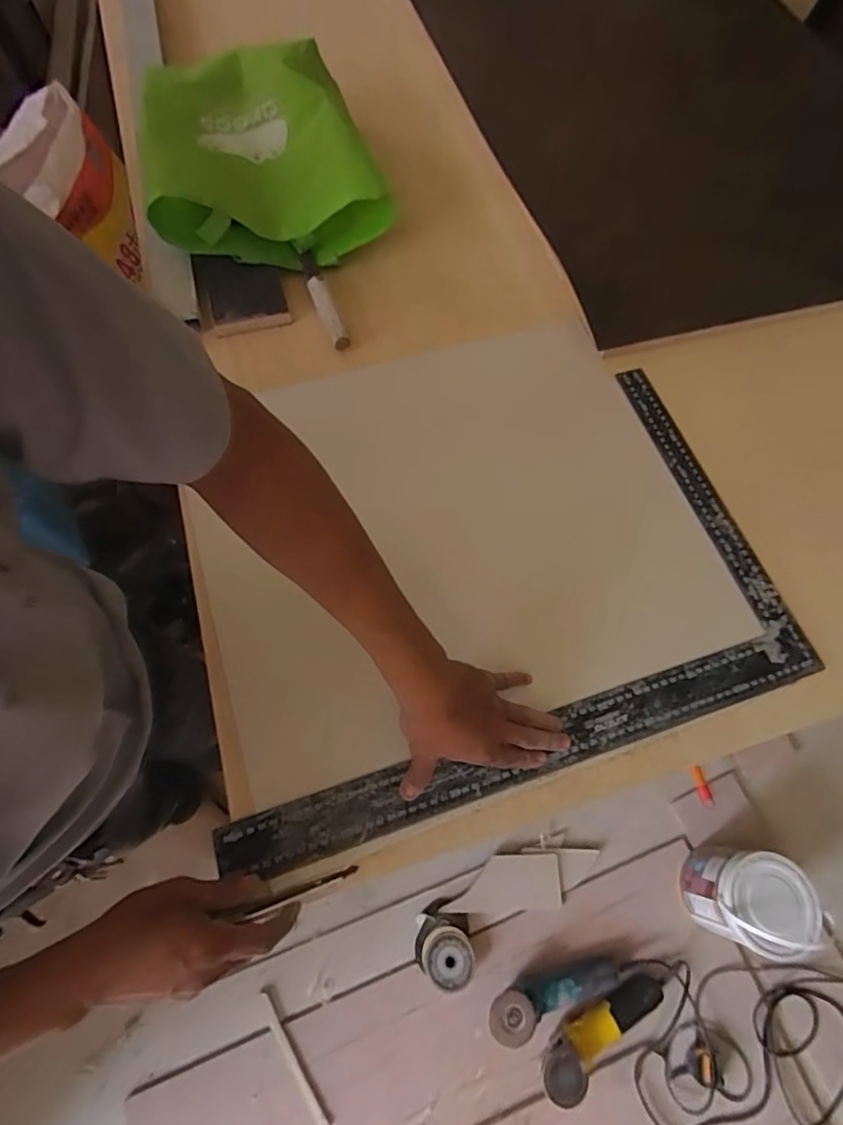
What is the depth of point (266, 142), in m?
0.706
